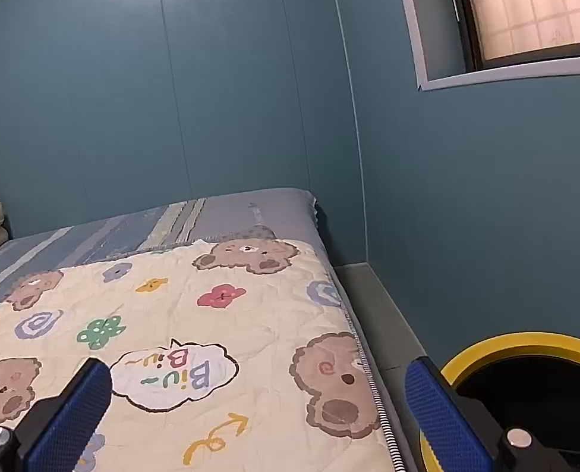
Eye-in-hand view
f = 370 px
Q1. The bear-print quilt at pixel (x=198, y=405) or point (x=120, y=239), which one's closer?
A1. the bear-print quilt at pixel (x=198, y=405)

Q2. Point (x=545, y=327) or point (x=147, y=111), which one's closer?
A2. point (x=545, y=327)

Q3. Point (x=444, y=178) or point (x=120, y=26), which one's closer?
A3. point (x=444, y=178)

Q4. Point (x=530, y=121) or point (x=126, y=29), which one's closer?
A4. point (x=530, y=121)

